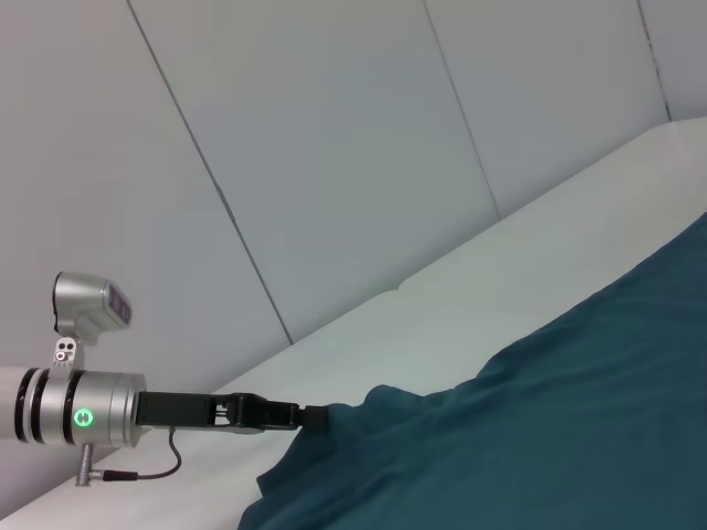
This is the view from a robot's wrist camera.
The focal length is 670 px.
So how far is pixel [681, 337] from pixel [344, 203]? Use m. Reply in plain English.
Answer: Around 0.505 metres, point to point.
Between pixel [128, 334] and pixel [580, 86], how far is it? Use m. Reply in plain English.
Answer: I'd say 0.773 metres.
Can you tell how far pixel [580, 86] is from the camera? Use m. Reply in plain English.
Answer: 1.071 metres, roughly.
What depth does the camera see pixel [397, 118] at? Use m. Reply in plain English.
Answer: 0.942 metres from the camera.
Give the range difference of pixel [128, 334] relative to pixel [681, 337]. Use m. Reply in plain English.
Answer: Depth difference is 0.296 metres.
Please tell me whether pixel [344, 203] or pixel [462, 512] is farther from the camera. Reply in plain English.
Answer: Pixel [344, 203] is further away.
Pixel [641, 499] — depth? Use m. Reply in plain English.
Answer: Close to 0.381 metres.
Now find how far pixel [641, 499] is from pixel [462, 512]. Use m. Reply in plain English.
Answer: Straight line: 0.107 metres.
